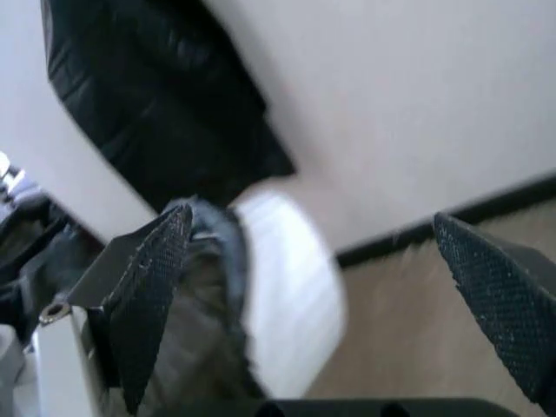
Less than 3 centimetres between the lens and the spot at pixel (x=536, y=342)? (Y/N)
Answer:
N
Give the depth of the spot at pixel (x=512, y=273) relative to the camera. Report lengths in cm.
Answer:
7.8 centimetres
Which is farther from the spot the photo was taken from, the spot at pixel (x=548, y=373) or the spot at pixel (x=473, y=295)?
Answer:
the spot at pixel (x=473, y=295)
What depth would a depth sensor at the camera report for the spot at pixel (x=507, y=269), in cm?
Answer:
7.9 centimetres
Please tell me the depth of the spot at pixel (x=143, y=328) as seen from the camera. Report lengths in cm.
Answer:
8.3 centimetres
